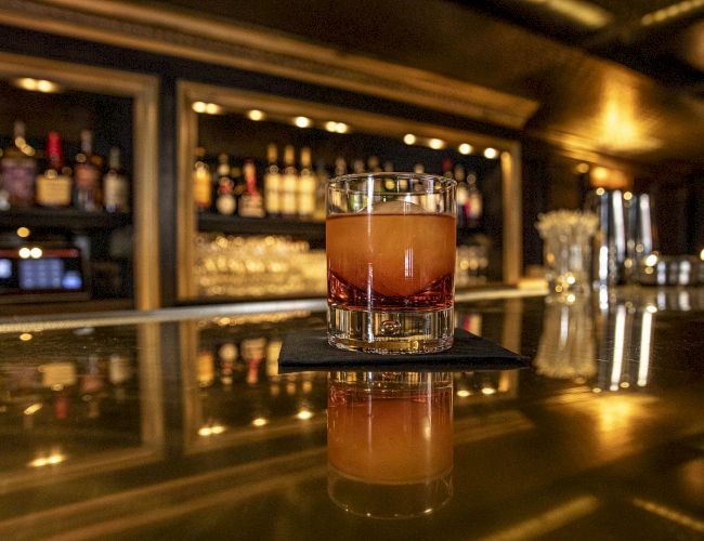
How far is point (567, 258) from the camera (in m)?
1.284
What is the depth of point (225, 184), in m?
2.254
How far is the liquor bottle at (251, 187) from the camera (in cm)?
224.6
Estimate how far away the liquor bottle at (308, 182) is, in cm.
235.2
